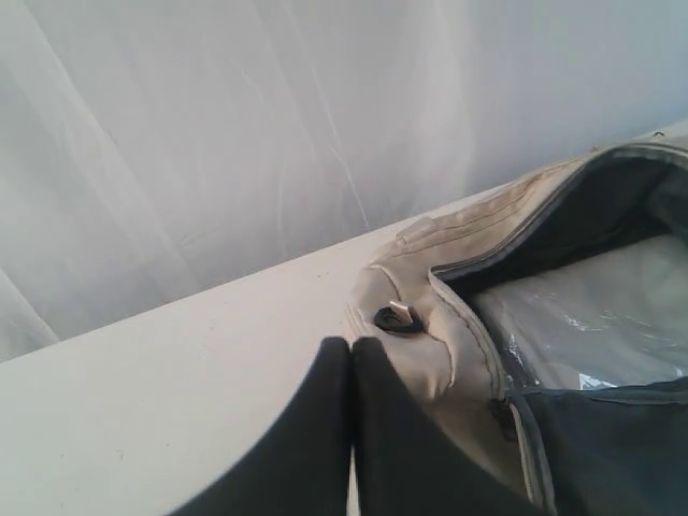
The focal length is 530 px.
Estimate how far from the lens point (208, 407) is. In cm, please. about 62.7 centimetres
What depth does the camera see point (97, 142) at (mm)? about 733 millimetres
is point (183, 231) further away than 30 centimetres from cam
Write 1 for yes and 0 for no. 1
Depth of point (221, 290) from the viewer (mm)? about 858 millimetres
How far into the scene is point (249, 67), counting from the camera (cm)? about 70.5 centimetres
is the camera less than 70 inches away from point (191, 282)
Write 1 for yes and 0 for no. 1
